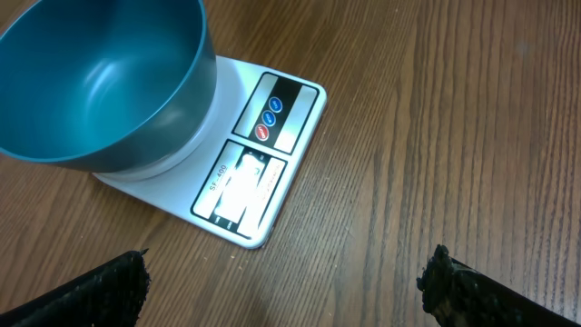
- Is the robot's tool lined up with the scale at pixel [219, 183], allowing 0.04 metres of error?
= no
- How far does the TCP still need to travel forward to reach the level of the scale, in metres? Leave out the unit.
= 0.135
- Exercise: find the lateral displacement from the fingertips to the teal bowl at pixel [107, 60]. [metres] Leave out the unit. Use signs: + is left.
= +0.171
- Along the approach axis only, how far from the fingertips to the teal bowl, in metres? Leave out the unit.
= 0.216
